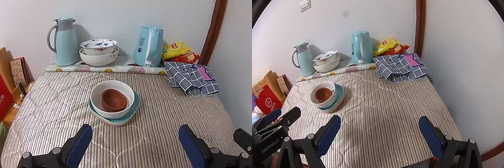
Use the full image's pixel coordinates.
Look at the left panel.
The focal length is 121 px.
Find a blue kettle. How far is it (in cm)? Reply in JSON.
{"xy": [149, 48], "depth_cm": 51.3}
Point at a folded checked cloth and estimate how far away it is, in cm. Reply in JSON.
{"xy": [192, 78], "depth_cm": 52.3}
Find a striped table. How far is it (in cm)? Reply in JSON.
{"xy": [137, 153], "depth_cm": 28.6}
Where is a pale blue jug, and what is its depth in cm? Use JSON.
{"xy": [65, 43], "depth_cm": 45.9}
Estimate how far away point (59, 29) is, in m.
0.414
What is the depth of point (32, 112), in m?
0.311
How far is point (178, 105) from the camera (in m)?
0.432
